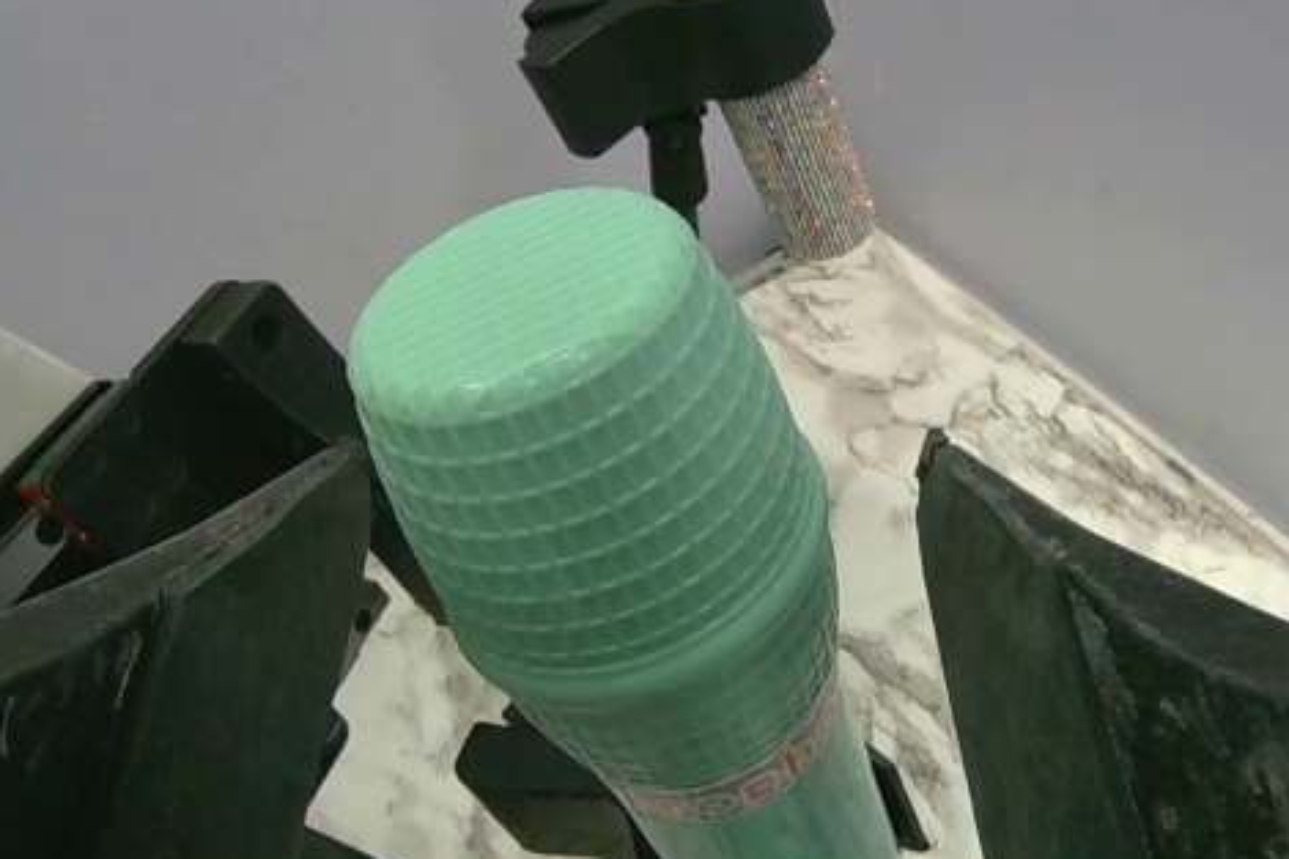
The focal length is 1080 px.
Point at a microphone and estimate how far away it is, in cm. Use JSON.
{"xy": [601, 473], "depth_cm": 9.5}
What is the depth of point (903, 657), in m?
0.526
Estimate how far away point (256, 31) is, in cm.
48.4
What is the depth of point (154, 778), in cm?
8.7
